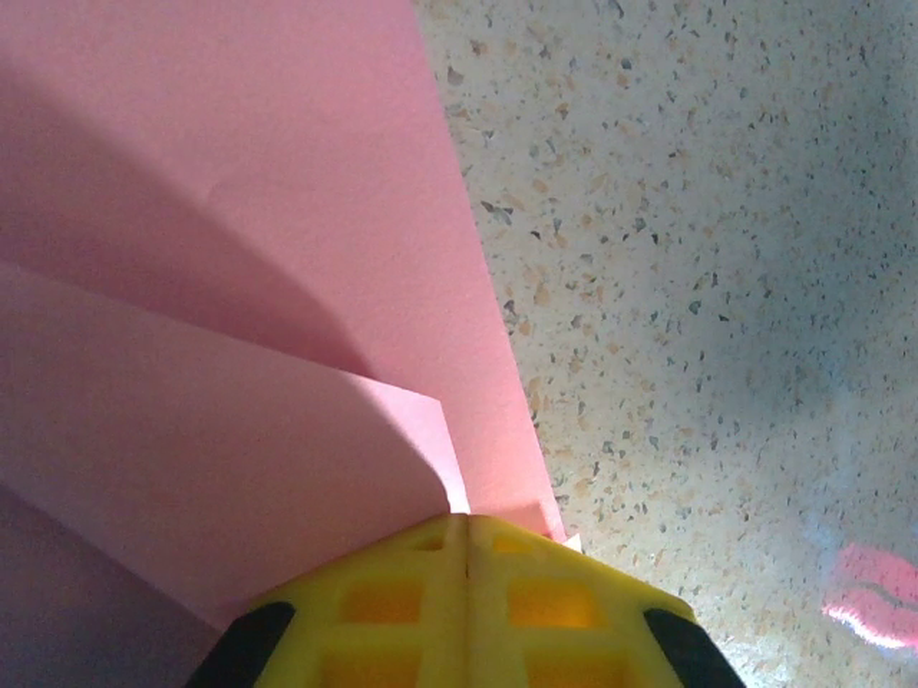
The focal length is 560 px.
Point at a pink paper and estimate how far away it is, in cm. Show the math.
Location: (234, 168)
Edges: (36, 269), (486, 269)
Span in the image = 486 - 36 = 450 px
Physical span ≈ 6.1 cm
Depth = focal length * physical span / span in the image = 560 * 6.1 / 450 = 7.6 cm
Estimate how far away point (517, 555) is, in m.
0.076
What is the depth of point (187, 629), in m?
0.070
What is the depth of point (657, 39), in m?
0.116
